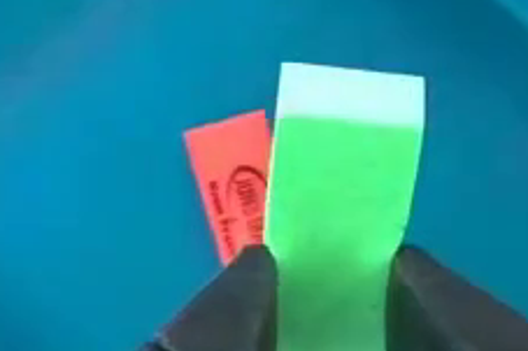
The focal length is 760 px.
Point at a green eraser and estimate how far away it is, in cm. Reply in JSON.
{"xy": [350, 112], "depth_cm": 9.1}
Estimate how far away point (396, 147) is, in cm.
9.1
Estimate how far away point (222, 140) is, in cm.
18.8
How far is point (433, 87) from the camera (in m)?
0.197
